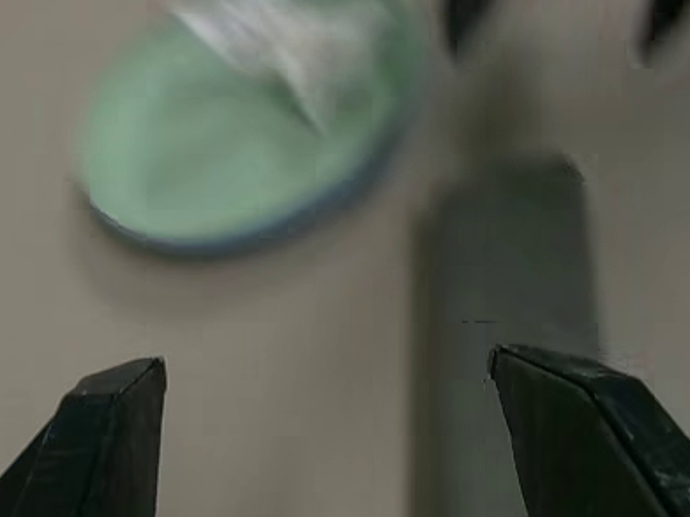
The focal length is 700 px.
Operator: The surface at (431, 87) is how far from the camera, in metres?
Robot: 0.349 metres
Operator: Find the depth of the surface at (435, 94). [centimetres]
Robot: 34.7 centimetres
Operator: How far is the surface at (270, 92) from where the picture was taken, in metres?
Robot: 0.370 metres
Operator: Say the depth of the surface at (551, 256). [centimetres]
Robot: 26.2 centimetres
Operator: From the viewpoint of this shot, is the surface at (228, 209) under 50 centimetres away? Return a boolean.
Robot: True
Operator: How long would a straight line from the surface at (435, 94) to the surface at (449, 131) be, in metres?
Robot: 0.027 metres
